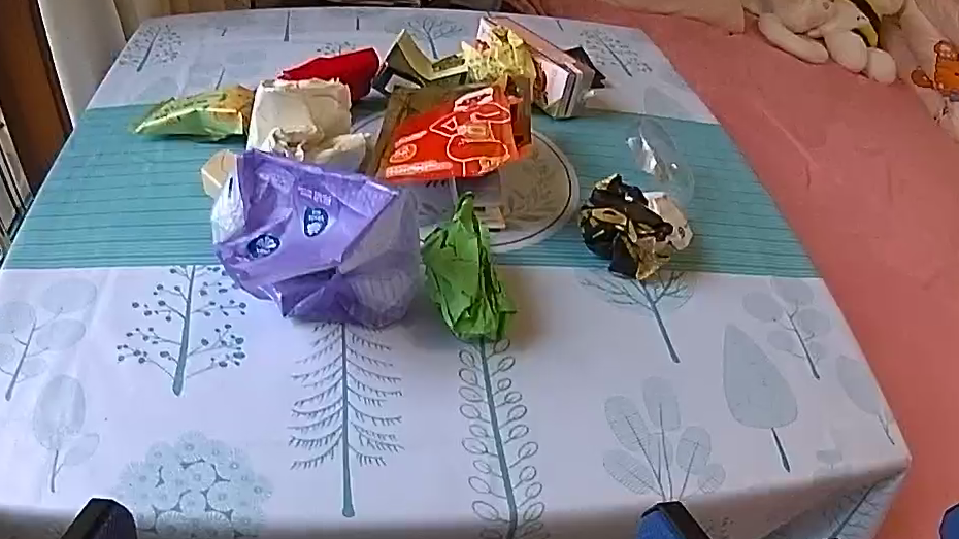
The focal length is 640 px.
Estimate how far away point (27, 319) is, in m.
0.394
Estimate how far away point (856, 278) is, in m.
0.675
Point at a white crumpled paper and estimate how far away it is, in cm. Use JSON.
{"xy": [300, 116], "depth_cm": 46.6}
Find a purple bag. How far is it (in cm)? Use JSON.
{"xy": [321, 240], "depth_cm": 34.9}
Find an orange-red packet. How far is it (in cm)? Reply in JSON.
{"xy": [460, 137], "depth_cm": 44.1}
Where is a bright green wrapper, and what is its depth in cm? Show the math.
Position in the image: (467, 276)
Opposite edges: (426, 288), (493, 263)
Apparent size = √((493 - 426)² + (288 - 263)²) = 72 px
Actual size ≈ 4.4 cm
Depth = focal length × actual size / apparent size = 640 × 4.4 / 72 = 39.1 cm
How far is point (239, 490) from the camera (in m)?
0.326
